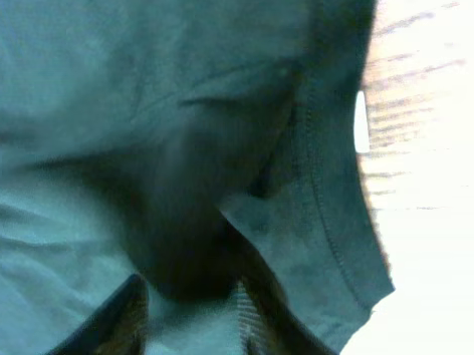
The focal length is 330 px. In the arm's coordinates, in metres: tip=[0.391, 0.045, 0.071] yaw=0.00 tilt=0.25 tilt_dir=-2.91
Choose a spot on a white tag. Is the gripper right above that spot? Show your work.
White tag: pixel (361, 125)
Spot straight below the gripper: (228, 179)
Gap right in the picture ≈ 0.053 m
Gap up in the picture ≈ 0.029 m
Picture right, in the arm's axes = (cos(yaw), sin(yaw)) = (cos(0.00), sin(0.00)) = (1.000, 0.000)
Picture up, in the arm's axes = (-sin(yaw), cos(yaw)) = (0.000, 1.000)
Move = gap right × picture right + gap up × picture up = 0.053 × (1.000, 0.000) + 0.029 × (0.000, 1.000) = (0.053, 0.029) m
Target = tip + move = (0.391, 0.045) + (0.053, 0.029) = (0.444, 0.074) m
Length of the move = √(0.053² + 0.029²) = 0.060 m
Lined up (within 0.02 m)? 0.060 ≥ 0.02, so no
